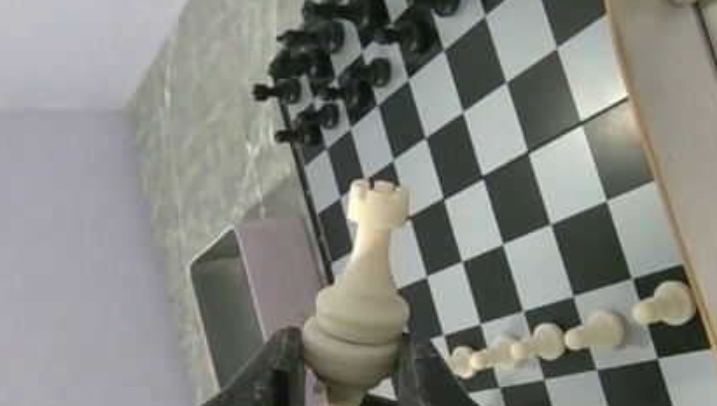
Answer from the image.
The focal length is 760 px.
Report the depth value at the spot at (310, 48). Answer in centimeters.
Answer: About 46 centimeters.
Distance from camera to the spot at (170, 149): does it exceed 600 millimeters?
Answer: Yes.
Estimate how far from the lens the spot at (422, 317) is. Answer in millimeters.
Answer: It's roughly 406 millimeters from the lens.
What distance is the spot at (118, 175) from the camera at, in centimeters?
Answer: That's 86 centimeters.
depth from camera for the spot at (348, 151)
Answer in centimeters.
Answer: Maybe 45 centimeters.
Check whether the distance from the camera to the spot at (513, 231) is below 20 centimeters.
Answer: No.
